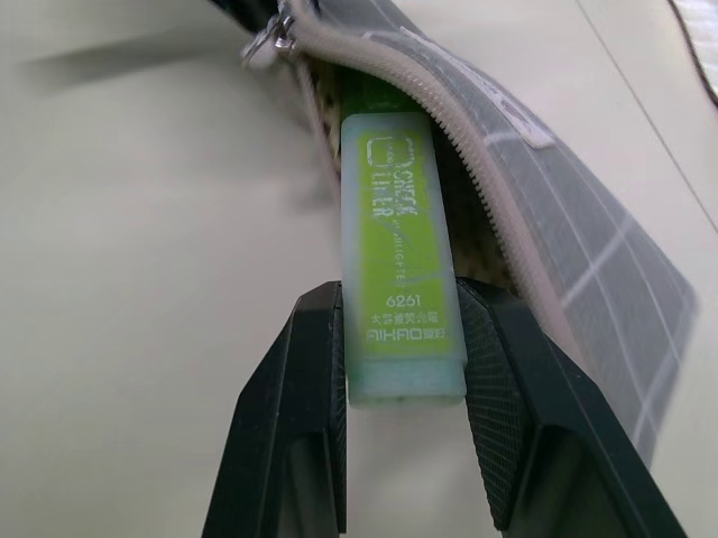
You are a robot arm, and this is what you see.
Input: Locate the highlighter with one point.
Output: (399, 248)
